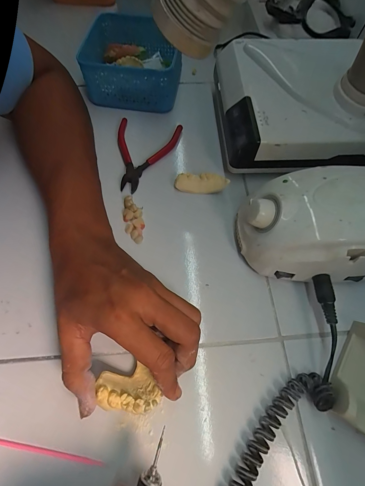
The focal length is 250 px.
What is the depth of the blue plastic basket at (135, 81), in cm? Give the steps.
Edge pixels: (77, 62), (182, 63)
Real size: about 15.6 cm
Size in the image = sqrt((182 - 77)^2 + (63 - 62)^2) = 105 px
Depth = focal length * real size / size in the image = 250 * 15.6 / 105 = 37.1 cm
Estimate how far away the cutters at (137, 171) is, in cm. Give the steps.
Edge pixels: (122, 118), (122, 190)
Real size: about 9.6 cm
Size in the image = 190 - 118 = 72 px
Depth = focal length * real size / size in the image = 250 * 9.6 / 72 = 33.3 cm
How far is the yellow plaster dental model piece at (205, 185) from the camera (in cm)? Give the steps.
Edge pixels: (174, 183), (228, 183)
Real size: about 6.8 cm
Size in the image = 228 - 174 = 54 px
Depth = focal length * real size / size in the image = 250 * 6.8 / 54 = 31.5 cm
